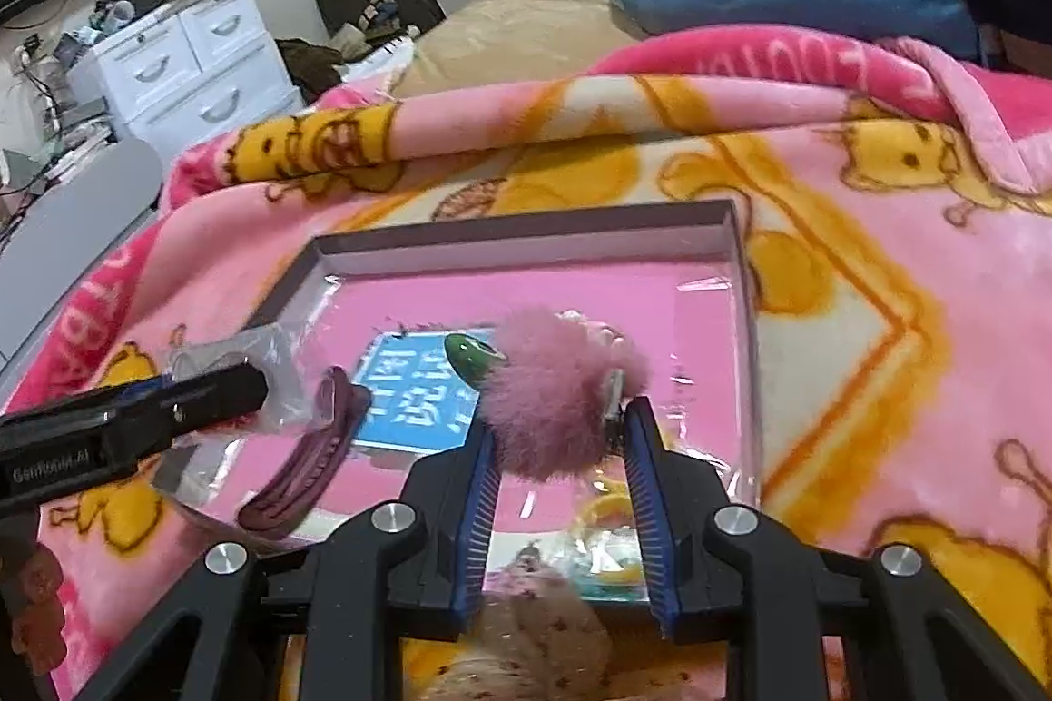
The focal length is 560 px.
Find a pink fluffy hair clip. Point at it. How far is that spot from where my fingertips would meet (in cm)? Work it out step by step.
Where the fingertips would meet: pixel (569, 430), depth ≈ 12.9 cm
Pink fluffy hair clip: pixel (559, 396), depth ≈ 11.5 cm
Forward = object depth − fingertip depth = 11.5 − 12.9 = -1.4 cm
Right of the fingertips ≈ -0.2 cm
Down from the fingertips ≈ -1.2 cm
Straight-line distance = √(forward² + right² + down²) = √((-1.4)² + (-0.2)² + (-1.2)²) = 1.9 cm
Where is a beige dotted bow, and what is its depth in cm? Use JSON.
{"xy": [559, 686], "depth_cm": 13.9}
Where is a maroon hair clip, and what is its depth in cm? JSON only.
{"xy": [305, 468], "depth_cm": 26.4}
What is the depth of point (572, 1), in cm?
103.1
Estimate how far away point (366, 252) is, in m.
0.389
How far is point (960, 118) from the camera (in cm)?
33.1
